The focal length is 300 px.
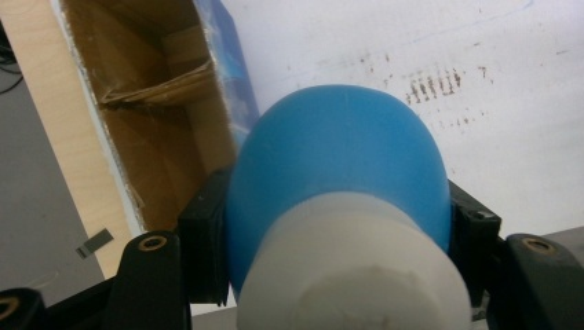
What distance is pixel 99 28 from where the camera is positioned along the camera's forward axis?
0.263 meters

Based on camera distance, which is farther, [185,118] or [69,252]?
[69,252]

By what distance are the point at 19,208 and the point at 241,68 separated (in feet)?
4.160

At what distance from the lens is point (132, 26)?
1.033ft

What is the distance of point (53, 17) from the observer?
39.7 centimetres

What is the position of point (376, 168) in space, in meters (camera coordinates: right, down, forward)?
(0.021, 0.001, 0.074)

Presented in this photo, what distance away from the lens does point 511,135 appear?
1.287 ft

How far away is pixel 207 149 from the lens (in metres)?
0.399

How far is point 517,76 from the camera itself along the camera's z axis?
1.247 feet

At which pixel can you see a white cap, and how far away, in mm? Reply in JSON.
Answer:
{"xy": [351, 275], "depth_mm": 49}

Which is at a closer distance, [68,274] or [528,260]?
[528,260]

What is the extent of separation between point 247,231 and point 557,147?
48.3 cm

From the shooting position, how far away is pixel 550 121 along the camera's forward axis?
0.388m

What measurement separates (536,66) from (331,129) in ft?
1.447

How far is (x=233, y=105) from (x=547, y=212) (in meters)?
0.446

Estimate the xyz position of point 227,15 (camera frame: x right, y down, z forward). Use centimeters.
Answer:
(-7.5, -17.5, 34.7)

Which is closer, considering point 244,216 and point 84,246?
point 244,216

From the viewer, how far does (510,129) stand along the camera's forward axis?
0.391 meters
